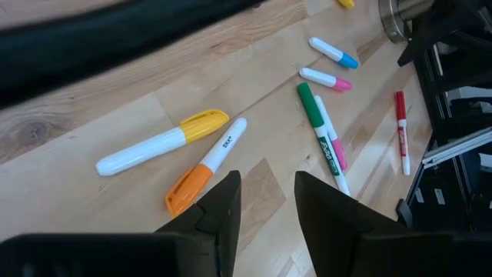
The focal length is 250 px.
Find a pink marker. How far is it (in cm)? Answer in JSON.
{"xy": [332, 134], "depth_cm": 26.3}
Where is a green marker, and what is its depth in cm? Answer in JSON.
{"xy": [313, 112], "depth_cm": 25.0}
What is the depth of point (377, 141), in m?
0.357
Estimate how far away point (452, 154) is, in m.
0.473
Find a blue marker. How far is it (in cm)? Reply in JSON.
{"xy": [320, 45], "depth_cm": 27.1}
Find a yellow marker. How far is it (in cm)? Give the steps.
Position in the image: (201, 125)
Edges: (99, 173), (225, 113)
Apparent size = √((225 - 99)² + (173 - 113)²) = 140 px
Actual size ≈ 8.8 cm
Depth = focal length × actual size / apparent size = 250 × 8.8 / 140 = 15.7 cm
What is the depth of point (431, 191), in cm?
59.2
